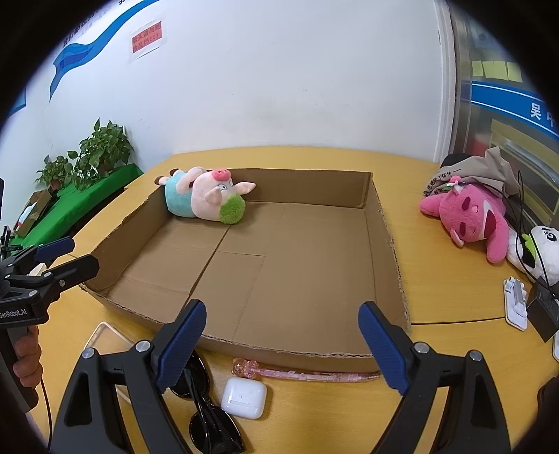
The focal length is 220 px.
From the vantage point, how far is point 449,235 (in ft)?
1.15

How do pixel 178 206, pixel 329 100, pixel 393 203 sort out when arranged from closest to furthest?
pixel 178 206 < pixel 393 203 < pixel 329 100

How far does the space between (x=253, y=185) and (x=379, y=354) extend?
0.40 m

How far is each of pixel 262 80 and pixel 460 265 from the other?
3.014ft

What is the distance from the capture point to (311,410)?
162 millimetres

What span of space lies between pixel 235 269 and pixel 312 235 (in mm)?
143

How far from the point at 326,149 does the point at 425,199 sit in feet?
1.66

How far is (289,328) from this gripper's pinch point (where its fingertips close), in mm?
127

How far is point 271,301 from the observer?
26.9 centimetres

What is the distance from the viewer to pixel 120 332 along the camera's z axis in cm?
22.9

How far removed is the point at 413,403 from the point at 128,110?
4.811 ft

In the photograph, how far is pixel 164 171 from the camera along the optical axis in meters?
0.76

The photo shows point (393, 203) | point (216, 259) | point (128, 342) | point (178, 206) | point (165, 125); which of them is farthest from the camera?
point (165, 125)

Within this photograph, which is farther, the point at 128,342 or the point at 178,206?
the point at 178,206

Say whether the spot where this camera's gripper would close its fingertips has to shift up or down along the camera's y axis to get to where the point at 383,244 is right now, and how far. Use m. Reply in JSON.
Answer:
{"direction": "up", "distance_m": 0.033}

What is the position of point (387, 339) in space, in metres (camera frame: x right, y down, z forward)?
(0.044, 0.040, 0.074)

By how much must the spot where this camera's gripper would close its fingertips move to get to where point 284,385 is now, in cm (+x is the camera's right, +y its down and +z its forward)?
(0.3, 11.2, 5.8)

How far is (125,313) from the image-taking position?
0.644ft

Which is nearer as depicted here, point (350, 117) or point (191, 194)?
point (191, 194)

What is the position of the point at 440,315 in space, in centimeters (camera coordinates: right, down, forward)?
(22.3, 10.2, 22.4)

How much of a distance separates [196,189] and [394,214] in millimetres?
408

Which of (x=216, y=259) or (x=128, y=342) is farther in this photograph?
(x=216, y=259)

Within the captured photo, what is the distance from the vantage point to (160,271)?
0.32 metres

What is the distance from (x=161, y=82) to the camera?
0.73m

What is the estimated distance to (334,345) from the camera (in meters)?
0.22

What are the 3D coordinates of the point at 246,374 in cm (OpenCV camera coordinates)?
(-3.5, 13.6, 18.8)

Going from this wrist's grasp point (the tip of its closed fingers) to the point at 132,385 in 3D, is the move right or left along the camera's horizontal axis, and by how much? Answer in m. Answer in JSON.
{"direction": "left", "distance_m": 0.050}
